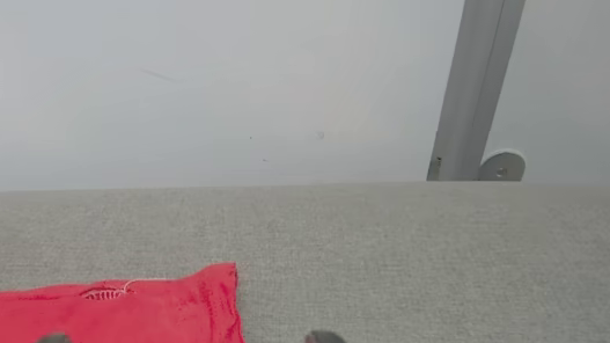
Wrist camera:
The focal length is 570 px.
Find which of point (144, 255) and point (235, 307) lies farther from the camera.
=> Point (144, 255)
Tell me the distance between point (44, 232) and point (274, 320). (in inches) Write numbers in words.
=> Six inches
Give me the range from the camera to point (449, 206). (in inches) Write numbers in words.
=> Fifteen inches
Give the 3D distance separating point (449, 206) and point (235, 307). (in inches) Write numbers in words.
=> Six inches
What is the true 3D distance from point (132, 154) to point (144, 255) in inches? Write numbers in words.
=> Nine inches
Find the distance between point (274, 320) and the camera. (in inches) Write numbers in words.
=> Eleven inches
